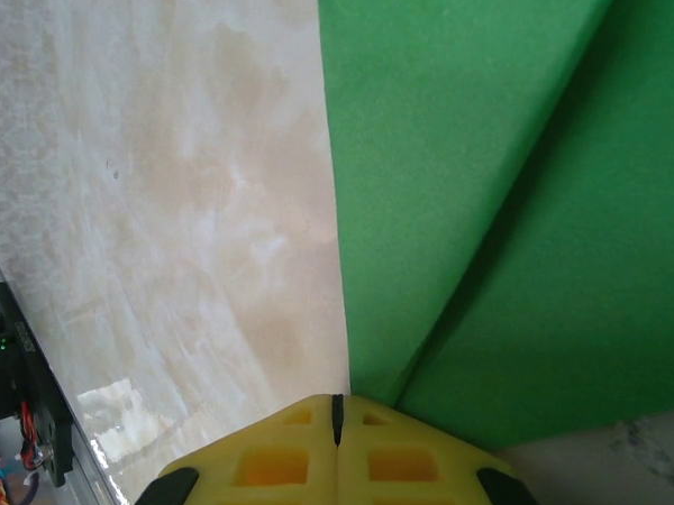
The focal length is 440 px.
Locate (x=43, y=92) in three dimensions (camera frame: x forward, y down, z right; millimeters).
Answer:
(231, -84, -155)

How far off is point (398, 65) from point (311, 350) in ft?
0.21

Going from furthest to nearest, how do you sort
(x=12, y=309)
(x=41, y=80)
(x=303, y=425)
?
1. (x=12, y=309)
2. (x=41, y=80)
3. (x=303, y=425)

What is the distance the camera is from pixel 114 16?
154 millimetres

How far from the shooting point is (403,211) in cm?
7.6

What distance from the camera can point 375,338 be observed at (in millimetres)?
86

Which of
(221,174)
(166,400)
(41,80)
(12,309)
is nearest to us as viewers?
(221,174)

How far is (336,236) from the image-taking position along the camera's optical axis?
0.09 metres

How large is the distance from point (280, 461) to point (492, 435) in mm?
35

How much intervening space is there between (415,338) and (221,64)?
8.3 cm

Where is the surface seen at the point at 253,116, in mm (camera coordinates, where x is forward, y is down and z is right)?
(105, -32, -20)

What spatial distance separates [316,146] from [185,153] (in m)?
0.06

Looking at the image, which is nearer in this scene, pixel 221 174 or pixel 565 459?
pixel 565 459

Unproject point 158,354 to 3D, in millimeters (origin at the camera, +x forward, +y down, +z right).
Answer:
(166, 38, -67)

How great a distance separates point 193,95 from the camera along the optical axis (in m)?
0.12

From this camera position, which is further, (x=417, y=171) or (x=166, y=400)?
(x=166, y=400)

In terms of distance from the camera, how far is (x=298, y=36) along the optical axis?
9.1cm

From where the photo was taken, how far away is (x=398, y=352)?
8.2cm

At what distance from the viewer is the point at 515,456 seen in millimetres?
69

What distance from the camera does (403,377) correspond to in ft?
0.27

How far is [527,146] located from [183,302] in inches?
4.67

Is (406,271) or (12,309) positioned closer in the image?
(406,271)

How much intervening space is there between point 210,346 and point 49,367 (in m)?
0.25
